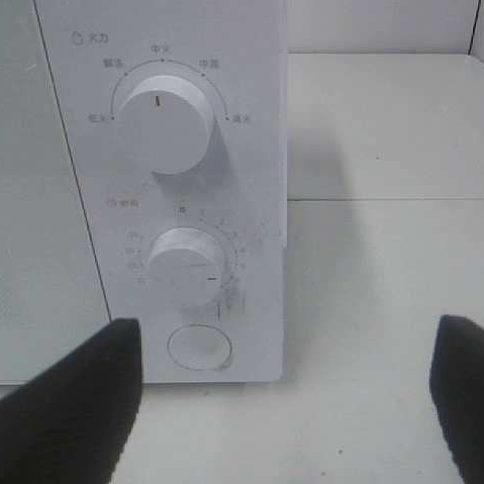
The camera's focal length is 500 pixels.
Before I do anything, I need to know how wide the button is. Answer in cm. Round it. 4
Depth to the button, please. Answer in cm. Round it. 29
